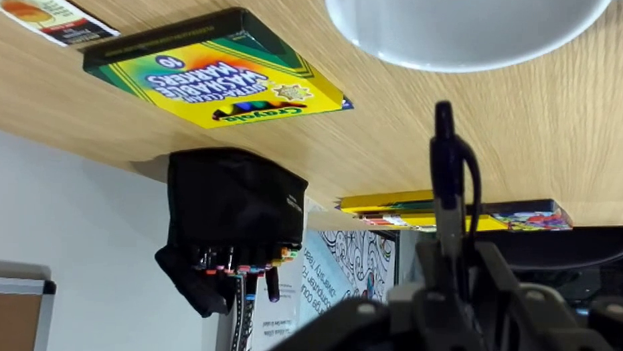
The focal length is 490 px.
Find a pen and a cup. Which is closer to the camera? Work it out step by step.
Pen: pixel (448, 174), depth ≈ 14.4 cm
Cup: pixel (468, 26), depth ≈ 19.9 cm
Depths: 14.4 < 19.9
Answer: pen
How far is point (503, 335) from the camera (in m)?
0.133
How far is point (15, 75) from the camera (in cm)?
43.2
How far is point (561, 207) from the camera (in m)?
0.893
